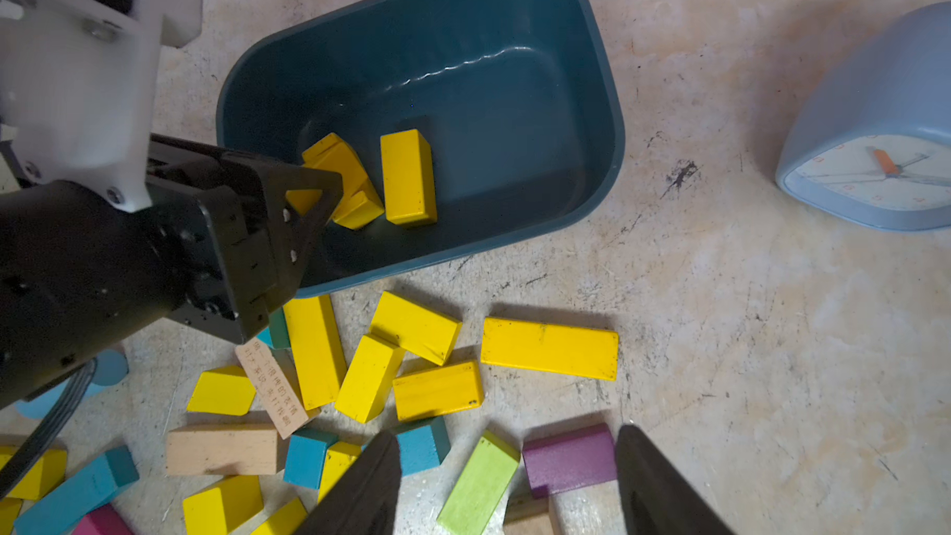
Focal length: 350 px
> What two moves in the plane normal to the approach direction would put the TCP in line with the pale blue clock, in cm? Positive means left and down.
[-18.0, -6.5]
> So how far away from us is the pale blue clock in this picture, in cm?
16.2
